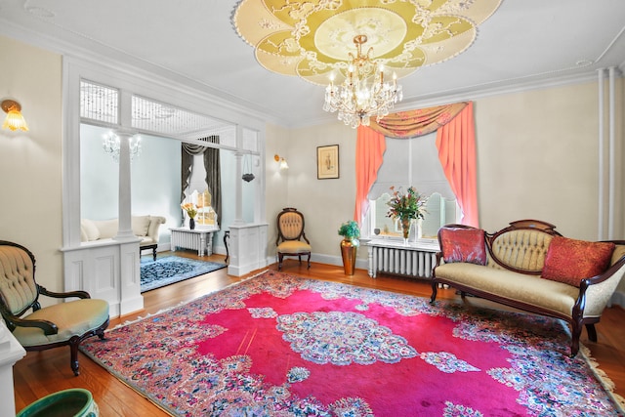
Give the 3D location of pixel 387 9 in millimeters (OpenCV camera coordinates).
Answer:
(627, -1672, 2400)

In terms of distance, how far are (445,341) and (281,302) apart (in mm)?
1946

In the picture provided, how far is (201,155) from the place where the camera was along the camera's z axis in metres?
7.36

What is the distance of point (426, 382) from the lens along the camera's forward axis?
213 cm

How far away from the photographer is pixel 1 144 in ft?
8.45

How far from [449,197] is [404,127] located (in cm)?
136

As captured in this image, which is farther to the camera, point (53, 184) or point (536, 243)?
point (536, 243)

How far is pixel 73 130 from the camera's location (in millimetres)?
3006

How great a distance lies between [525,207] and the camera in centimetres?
406

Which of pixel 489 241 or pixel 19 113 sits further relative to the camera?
pixel 489 241

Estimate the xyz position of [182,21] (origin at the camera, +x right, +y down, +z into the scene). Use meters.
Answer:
(-1.19, -1.70, 2.61)

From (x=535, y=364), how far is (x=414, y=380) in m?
1.08

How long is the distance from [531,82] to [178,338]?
538 cm

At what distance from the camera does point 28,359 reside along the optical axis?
2.45 m

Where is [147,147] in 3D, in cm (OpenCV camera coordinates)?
(-411, -151, 714)

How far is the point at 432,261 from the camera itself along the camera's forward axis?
448cm

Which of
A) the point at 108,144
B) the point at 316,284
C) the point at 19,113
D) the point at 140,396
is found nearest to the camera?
the point at 140,396

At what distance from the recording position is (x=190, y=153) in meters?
7.45

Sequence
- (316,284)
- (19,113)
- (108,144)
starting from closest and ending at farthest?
(19,113) < (316,284) < (108,144)

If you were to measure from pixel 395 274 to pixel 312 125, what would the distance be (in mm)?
3357

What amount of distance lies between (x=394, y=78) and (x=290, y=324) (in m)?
2.75

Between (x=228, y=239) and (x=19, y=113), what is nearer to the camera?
(x=19, y=113)

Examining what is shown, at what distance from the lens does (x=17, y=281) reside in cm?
242
